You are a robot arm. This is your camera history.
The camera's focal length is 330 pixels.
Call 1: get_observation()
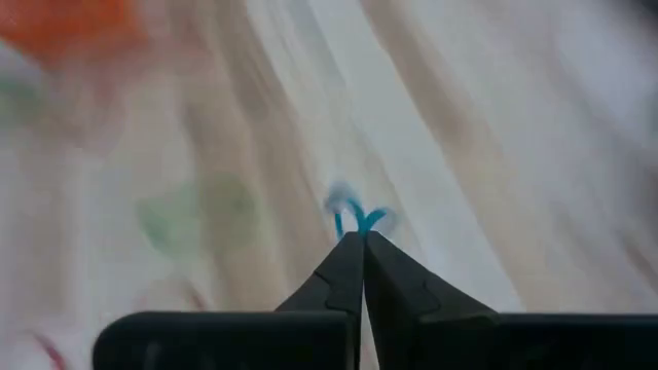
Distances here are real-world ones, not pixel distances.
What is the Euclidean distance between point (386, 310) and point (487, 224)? 6.8 in
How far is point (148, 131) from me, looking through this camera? 10.4 in
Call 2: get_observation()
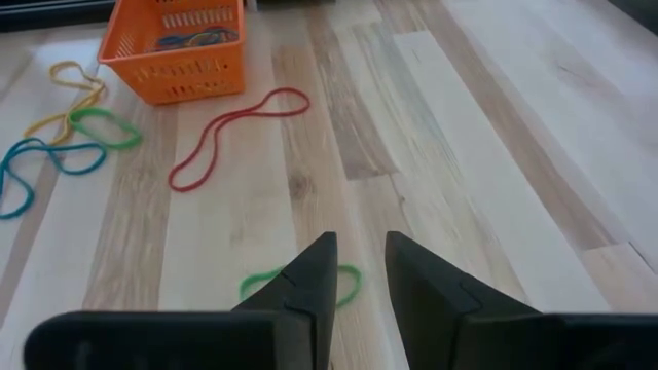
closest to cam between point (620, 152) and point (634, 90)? Point (620, 152)
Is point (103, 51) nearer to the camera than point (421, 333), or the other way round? Point (421, 333)
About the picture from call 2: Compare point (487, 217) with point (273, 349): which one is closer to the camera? Point (273, 349)
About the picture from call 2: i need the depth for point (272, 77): 12.8 in
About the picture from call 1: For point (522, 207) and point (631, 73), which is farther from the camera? Point (631, 73)
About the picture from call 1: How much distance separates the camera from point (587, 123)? 10.0 in
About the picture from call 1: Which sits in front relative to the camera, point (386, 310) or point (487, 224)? Point (386, 310)
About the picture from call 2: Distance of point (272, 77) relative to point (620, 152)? 11.9 in
